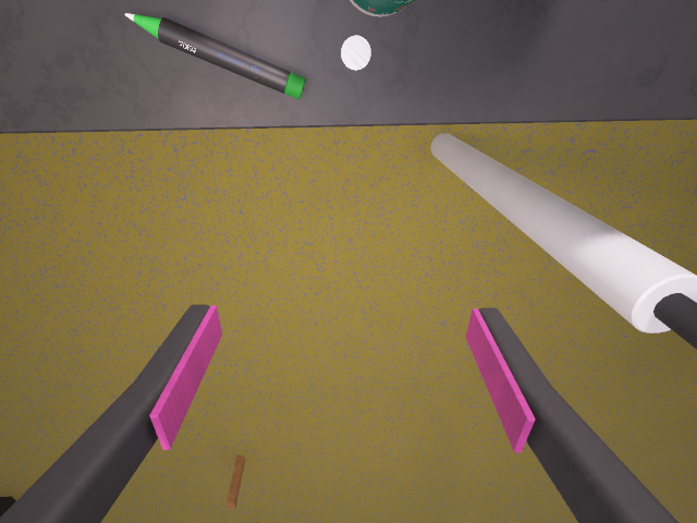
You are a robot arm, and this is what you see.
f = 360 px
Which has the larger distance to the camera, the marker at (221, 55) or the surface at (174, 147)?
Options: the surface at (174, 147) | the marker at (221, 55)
the surface at (174, 147)
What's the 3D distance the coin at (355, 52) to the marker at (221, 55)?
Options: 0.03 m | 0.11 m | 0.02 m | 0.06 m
0.11 m
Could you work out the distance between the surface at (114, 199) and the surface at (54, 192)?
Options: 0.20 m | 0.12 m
0.20 m
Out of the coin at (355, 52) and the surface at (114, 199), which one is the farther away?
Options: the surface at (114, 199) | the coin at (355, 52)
the surface at (114, 199)
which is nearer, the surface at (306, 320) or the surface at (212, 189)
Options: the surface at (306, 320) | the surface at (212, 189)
the surface at (212, 189)
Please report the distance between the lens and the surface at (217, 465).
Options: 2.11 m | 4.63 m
2.11 m
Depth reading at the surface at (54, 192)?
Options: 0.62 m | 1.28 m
1.28 m
